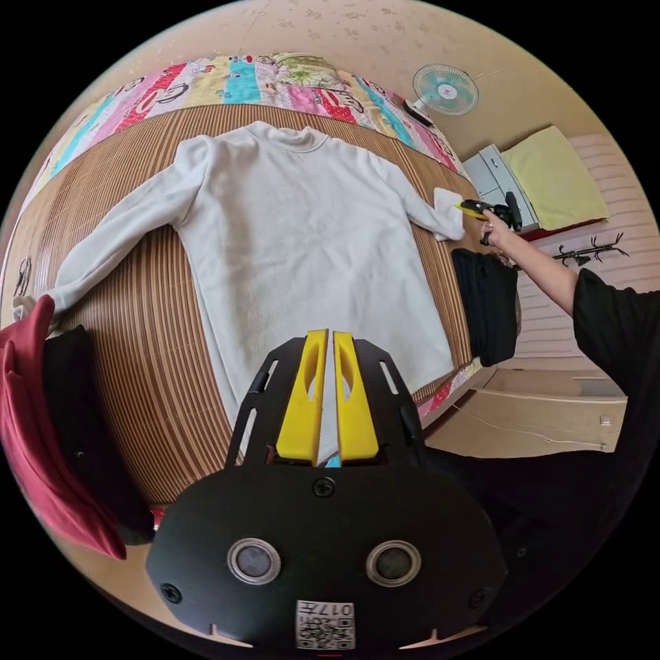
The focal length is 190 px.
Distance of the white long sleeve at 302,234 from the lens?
approx. 12.4 inches
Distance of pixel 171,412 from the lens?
approx. 8.4 inches
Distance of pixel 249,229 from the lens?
approx. 10.6 inches
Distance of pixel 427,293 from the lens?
approx. 15.5 inches
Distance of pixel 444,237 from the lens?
approx. 19.6 inches
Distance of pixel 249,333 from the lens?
approx. 10.2 inches
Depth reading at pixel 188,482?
approx. 8.2 inches
